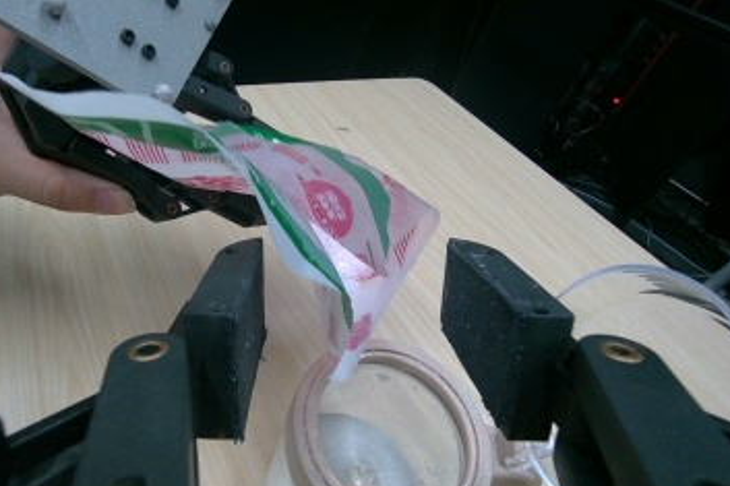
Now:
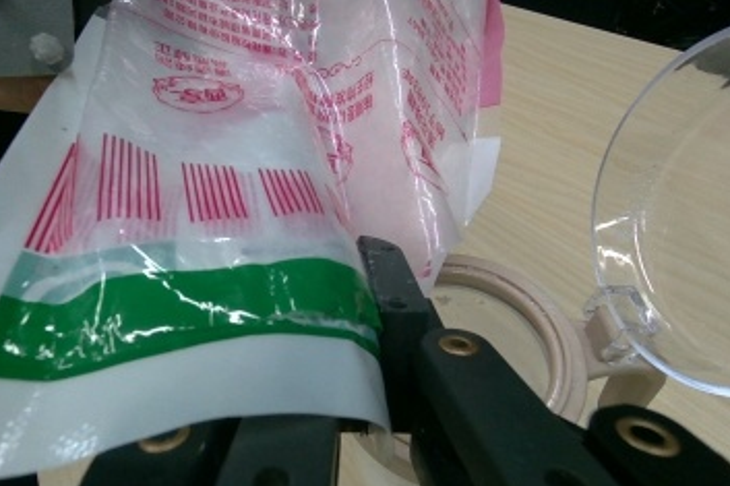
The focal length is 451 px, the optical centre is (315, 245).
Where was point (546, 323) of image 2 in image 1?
[469, 424]
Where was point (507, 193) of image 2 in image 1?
[436, 283]
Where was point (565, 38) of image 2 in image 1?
[506, 159]
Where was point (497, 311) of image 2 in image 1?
[429, 402]
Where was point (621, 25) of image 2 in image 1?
[539, 149]
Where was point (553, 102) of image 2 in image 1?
[486, 213]
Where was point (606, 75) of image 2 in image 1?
[530, 203]
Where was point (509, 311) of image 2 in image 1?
[440, 405]
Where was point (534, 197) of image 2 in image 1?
hidden
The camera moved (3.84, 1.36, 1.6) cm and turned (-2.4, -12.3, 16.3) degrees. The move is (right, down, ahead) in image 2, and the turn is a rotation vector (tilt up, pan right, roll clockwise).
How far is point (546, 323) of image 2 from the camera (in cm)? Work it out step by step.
Same point in image 1: (469, 424)
Lens distortion: small
Without the rotation = (469, 424) rotated by (2.4, 12.3, -16.3) degrees = (632, 352)
Disparity in x = 632 - 546 = 86 px
Pixels from centre = 632 - 315 = 317 px
Depth = (focal length · move right - pixels from centre · move ahead) / disparity = (451 · 3.84 - 317 · 1.6) / 86 = (1731.84 - 507.2) / 86 = 1224.64 / 86 = 14.2 cm
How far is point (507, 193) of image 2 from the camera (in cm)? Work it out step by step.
Same point in image 1: (436, 283)
Lens distortion: small
Without the rotation = (436, 283) rotated by (2.4, 12.3, -16.3) degrees = (550, 214)
Disparity in x = 550 - 507 = 43 px
Pixels from centre = 550 - 315 = 235 px
Depth = (focal length · move right - pixels from centre · move ahead) / disparity = (451 · 3.84 - 235 · 1.6) / 43 = (1731.84 - 376) / 43 = 1355.84 / 43 = 31.5 cm
